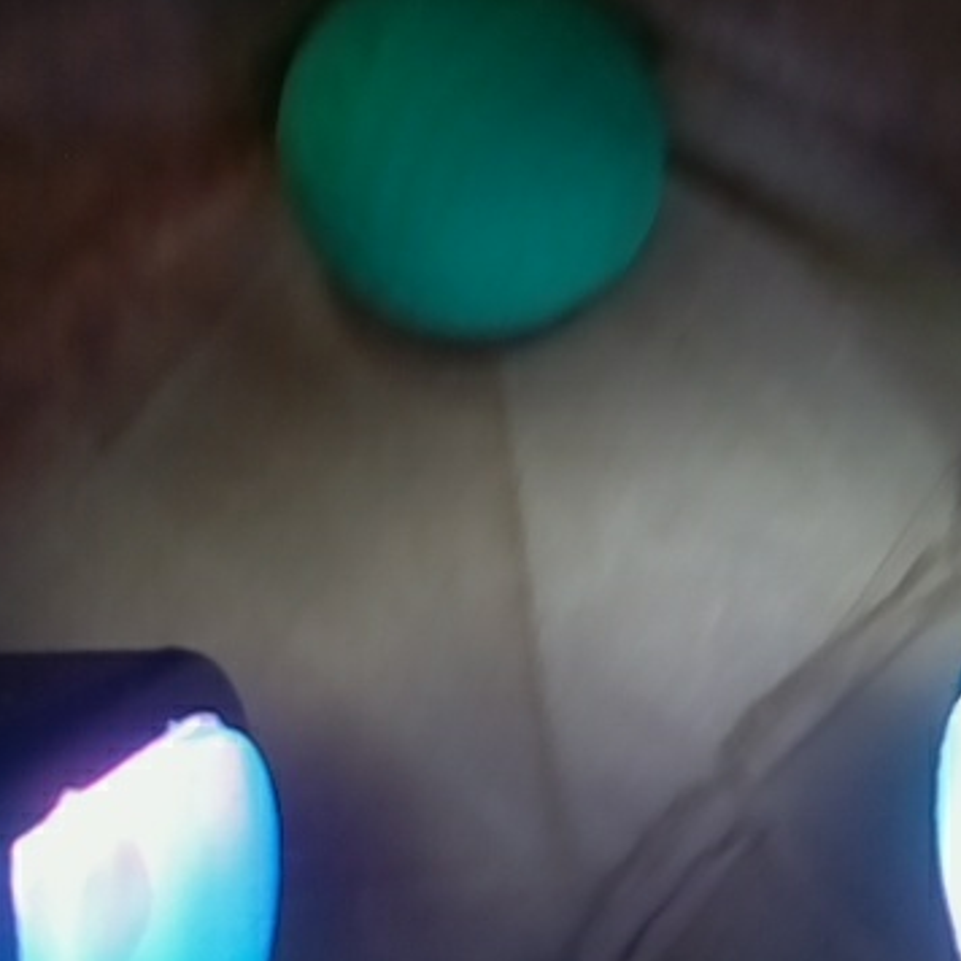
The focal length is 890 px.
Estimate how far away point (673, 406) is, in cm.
10.7
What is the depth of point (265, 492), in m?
0.111
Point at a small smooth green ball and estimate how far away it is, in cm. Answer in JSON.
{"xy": [473, 141], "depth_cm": 8.6}
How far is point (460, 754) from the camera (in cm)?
10.0
